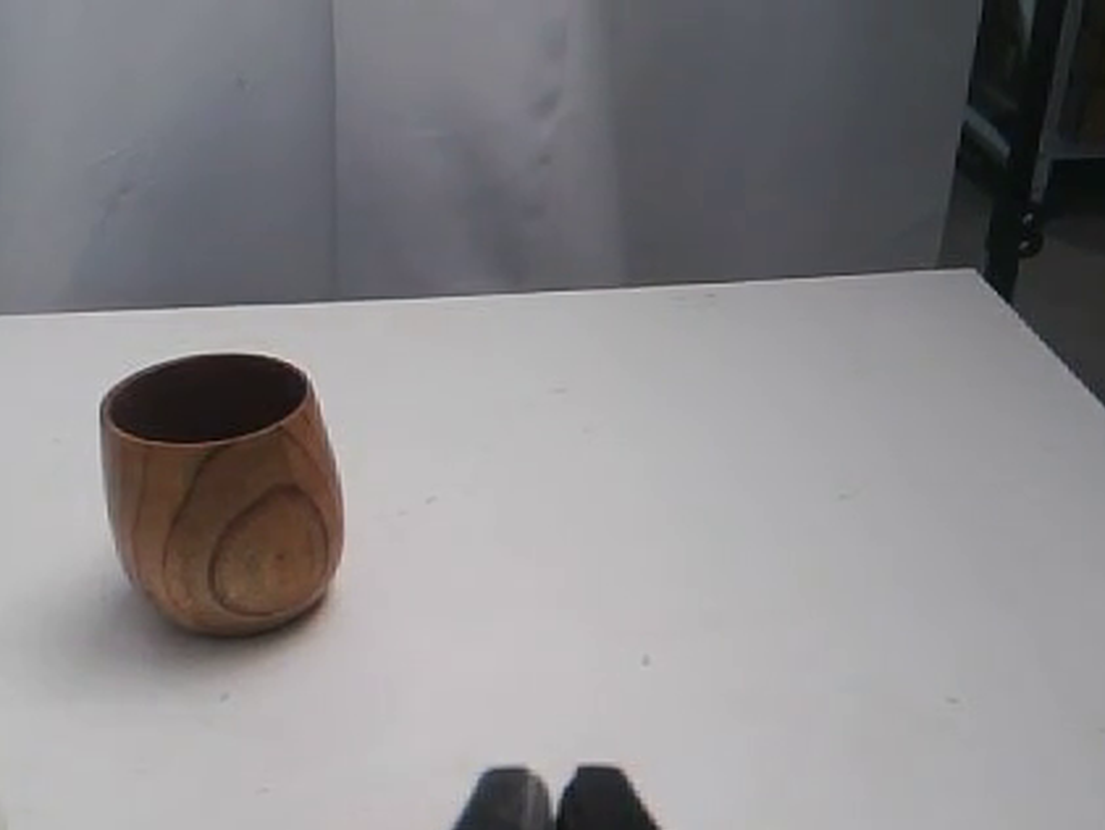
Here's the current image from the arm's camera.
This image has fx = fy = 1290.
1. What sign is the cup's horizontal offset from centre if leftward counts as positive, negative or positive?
positive
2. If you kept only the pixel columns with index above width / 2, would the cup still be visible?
no
